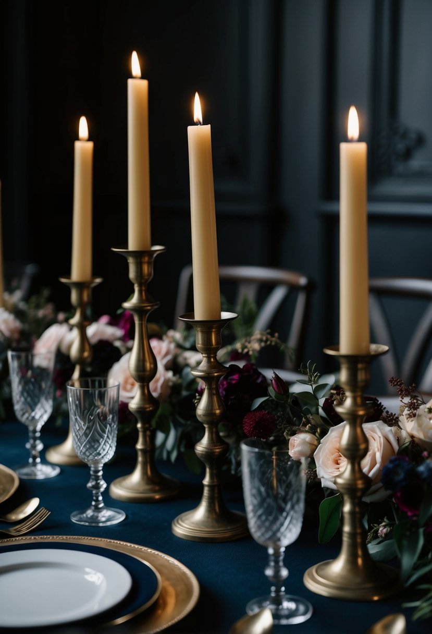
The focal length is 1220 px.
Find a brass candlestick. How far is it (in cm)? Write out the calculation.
Position in the image: (144, 398)
Endpoints: (140, 252), (144, 501)
Size in the image = √((144 − 140)² + (501 − 252)²) = 249 px
Real size ≈ 29.5 cm
Depth = focal length × real size / size in the image = 1220 × 29.5 / 249 = 144.5 cm
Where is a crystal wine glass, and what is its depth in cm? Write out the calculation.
Position in the image: (274, 520)
Endpoints: (261, 440), (284, 623)
Size in the image = √((284 − 261)² + (623 − 440)²) = 184 px
Real size ≈ 16.7 cm
Depth = focal length × real size / size in the image = 1220 × 16.7 / 184 = 110.7 cm
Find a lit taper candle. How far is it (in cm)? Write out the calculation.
Position in the image: (354, 244)
Endpoints: (352, 106), (354, 353)
Size in the image = √((354 − 352)² + (353 − 106)²) = 247 px
Real size ≈ 22.5 cm
Depth = focal length × real size / size in the image = 1220 × 22.5 / 247 = 111.1 cm
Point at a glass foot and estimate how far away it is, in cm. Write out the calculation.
Position in the image: (282, 608)
Endpoints: (247, 604), (311, 612)
Size in the image = √((311 − 247)² + (612 − 604)²) = 64 px
Real size ≈ 5.8 cm
Depth = focal length × real size / size in the image = 1220 × 5.8 / 64 = 110.6 cm
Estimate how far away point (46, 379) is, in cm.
156.2
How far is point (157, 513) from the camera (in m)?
1.39
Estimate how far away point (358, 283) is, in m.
1.12
